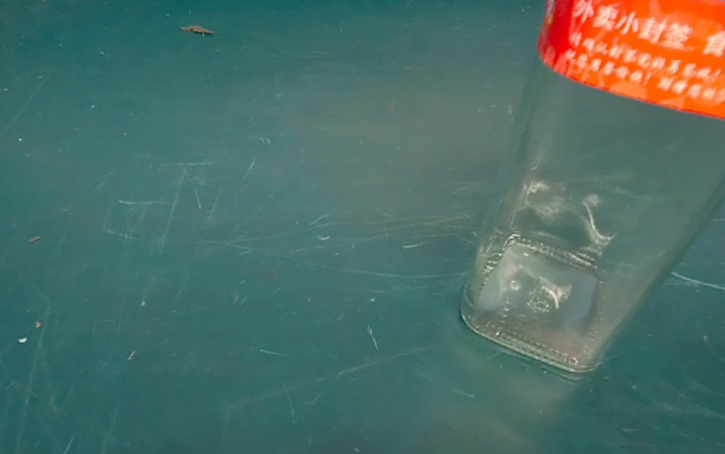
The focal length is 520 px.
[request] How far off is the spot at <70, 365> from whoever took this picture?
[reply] about 177 mm
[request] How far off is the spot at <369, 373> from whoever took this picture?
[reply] about 180 mm
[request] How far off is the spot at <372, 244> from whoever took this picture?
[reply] about 218 mm
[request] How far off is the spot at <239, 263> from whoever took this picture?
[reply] about 209 mm
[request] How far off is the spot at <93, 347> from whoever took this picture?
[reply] about 182 mm
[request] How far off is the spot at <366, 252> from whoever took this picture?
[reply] about 215 mm
